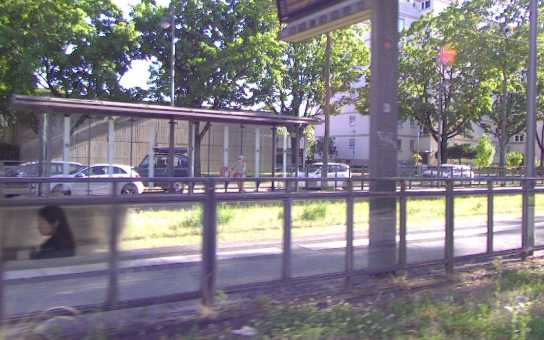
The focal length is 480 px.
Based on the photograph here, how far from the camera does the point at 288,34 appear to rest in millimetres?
6131

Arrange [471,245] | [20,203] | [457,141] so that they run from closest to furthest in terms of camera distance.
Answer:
[20,203]
[471,245]
[457,141]

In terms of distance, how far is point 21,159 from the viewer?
33.1m

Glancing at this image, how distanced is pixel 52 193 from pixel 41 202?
9 cm

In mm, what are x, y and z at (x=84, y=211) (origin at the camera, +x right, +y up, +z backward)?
(-4288, -919, -10755)

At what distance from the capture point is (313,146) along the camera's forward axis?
60.3m

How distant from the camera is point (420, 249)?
19.2 feet

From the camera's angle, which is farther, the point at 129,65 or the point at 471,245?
the point at 129,65

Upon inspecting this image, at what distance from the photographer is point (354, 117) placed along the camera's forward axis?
5969 centimetres

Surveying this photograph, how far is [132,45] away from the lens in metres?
26.0

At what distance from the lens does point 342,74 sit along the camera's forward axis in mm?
41486

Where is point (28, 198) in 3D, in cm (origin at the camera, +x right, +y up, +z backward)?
(-151, -17, -290)

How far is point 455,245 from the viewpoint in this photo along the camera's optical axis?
634 centimetres

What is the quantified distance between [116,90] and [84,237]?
71.7 feet

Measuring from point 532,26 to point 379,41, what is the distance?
285 cm

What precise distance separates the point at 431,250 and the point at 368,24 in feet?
8.80

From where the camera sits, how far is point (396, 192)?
472cm

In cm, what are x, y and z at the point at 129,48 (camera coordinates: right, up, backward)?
(-779, 642, -2570)

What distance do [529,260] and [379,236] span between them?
7.32 ft

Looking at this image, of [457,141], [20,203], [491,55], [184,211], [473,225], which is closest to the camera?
[20,203]

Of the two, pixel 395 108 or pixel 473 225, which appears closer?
pixel 395 108

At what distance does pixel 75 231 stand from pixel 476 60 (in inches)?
920

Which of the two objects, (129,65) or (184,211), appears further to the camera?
(129,65)
